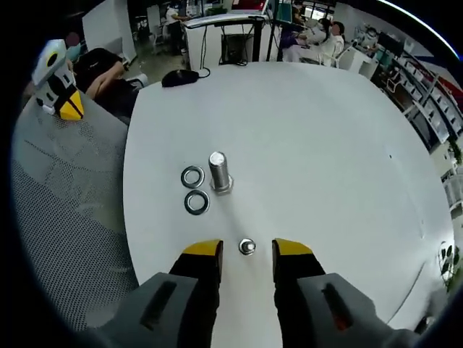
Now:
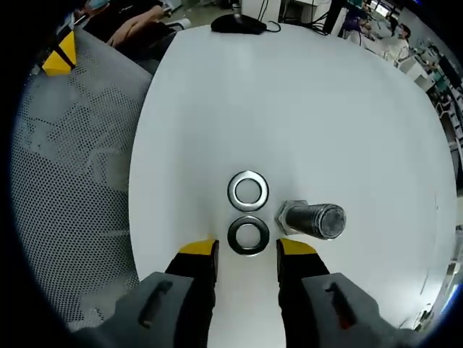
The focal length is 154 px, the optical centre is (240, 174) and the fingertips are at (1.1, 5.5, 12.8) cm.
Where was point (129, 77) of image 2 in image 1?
[111, 128]
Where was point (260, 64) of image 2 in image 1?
[206, 102]
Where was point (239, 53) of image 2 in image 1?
[186, 99]
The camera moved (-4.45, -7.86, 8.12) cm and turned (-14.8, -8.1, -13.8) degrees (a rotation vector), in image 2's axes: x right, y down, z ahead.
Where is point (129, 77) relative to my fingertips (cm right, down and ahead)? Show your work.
Match in image 1: (111, 128)
Lens distortion: too large to triangulate
Depth ≈ 14.7 cm
Right of the camera ≈ -16.3 cm
Down from the camera ≈ -14.3 cm
Offset = (right, down, depth) - fingertips = (-16.3, -14.3, 14.7) - (1.1, 5.5, 12.8) = (-17.4, -19.8, 1.9) cm
If I closed now, would that point be between the fingertips? no
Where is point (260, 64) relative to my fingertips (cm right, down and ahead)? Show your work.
Match in image 1: (206, 102)
Lens distortion: too large to triangulate
Depth ≈ 17.7 cm
Right of the camera ≈ 2.9 cm
Down from the camera ≈ -15.8 cm
Offset = (right, down, depth) - fingertips = (2.9, -15.8, 17.7) - (1.1, 5.5, 12.8) = (1.8, -21.3, 4.9) cm
If I closed now, would that point be between the fingertips? no
